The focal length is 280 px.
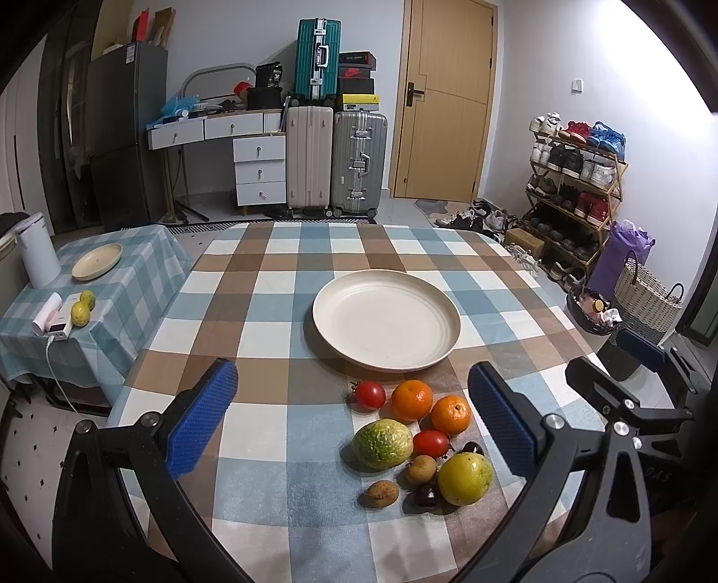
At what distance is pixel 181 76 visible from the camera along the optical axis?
5.184ft

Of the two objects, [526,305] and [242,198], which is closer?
[526,305]

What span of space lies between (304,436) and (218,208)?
232.6 centimetres

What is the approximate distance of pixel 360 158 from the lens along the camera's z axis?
6.116 ft

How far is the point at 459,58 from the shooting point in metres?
1.850

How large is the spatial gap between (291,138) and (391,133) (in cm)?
102.7

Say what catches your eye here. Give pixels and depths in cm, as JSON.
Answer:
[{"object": "tomato", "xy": [369, 395], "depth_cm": 28.2}, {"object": "mottled green fruit", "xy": [382, 443], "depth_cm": 21.6}, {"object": "yellow-green fruit", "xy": [465, 478], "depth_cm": 17.6}, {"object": "small brown fruits", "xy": [379, 493], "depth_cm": 18.9}, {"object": "dark fruit", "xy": [426, 494], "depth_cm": 18.8}, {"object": "empty plate", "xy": [386, 319], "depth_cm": 42.0}]

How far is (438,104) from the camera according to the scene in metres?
2.134

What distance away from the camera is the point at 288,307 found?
0.434 meters

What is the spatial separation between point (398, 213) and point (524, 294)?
186.8cm

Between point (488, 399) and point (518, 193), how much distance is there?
2.724 m

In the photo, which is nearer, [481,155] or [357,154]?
[357,154]

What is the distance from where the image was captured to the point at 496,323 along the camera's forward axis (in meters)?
0.428

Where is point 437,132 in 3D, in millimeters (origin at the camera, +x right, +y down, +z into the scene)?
(823, -1427, 2299)

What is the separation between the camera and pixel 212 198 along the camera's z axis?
2.284m

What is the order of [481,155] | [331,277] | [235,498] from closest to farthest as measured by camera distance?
[235,498]
[331,277]
[481,155]

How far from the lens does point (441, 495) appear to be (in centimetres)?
18.7

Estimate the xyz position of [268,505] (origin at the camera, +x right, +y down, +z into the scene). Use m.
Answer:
(-0.079, 0.211, 0.187)
